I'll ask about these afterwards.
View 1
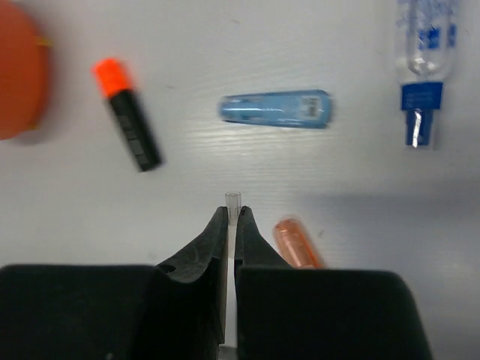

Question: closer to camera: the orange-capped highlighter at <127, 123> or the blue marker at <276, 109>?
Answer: The blue marker.

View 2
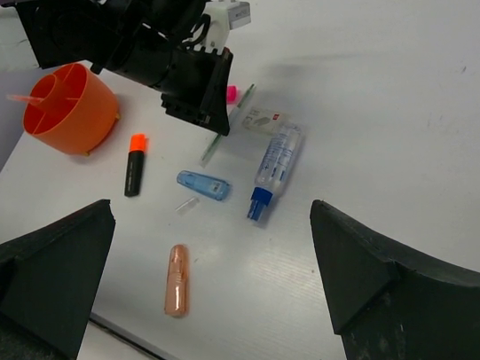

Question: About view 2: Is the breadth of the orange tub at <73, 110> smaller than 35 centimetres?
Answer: Yes.

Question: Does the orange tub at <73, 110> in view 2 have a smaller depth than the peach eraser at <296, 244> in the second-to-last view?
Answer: No.

